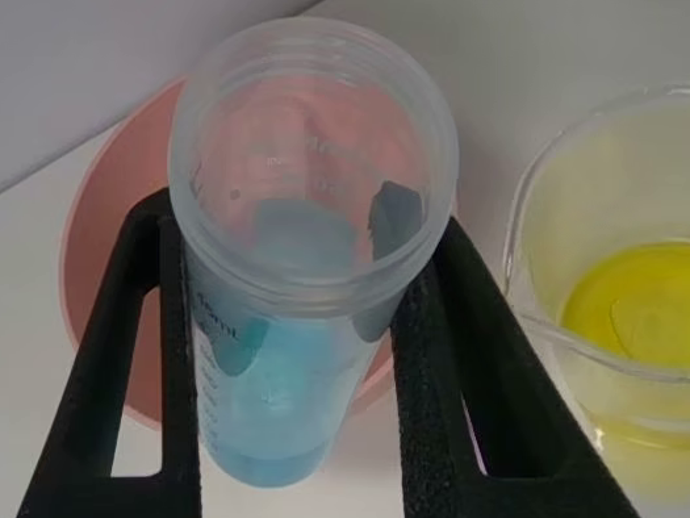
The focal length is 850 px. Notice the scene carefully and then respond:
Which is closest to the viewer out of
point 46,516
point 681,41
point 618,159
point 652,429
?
point 46,516

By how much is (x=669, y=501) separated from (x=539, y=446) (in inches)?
9.49

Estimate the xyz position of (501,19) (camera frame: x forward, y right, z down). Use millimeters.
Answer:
(386, 67, -106)

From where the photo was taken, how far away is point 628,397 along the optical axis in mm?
307

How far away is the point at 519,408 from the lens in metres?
0.090

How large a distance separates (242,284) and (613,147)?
183mm

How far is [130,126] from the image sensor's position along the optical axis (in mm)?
328

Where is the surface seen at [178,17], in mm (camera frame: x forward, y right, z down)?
(388, -78, -113)

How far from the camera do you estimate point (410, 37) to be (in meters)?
0.395

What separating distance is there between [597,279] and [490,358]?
24.2 cm

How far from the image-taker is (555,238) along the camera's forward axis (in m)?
0.310

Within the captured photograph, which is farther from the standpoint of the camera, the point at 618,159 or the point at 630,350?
the point at 630,350

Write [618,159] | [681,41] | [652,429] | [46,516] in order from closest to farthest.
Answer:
[46,516] → [618,159] → [652,429] → [681,41]

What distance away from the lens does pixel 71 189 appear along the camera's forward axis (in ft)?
1.383

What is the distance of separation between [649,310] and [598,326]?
18 mm

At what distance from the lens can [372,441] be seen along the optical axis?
33.5 cm

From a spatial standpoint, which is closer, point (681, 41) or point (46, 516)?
point (46, 516)

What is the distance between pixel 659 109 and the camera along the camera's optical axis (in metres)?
0.244

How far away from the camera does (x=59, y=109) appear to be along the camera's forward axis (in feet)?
1.325

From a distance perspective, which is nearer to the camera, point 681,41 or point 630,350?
point 630,350

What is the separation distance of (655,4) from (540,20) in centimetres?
4.4

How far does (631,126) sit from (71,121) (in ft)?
0.903

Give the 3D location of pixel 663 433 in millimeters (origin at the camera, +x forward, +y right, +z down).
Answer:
(307, 106, 59)
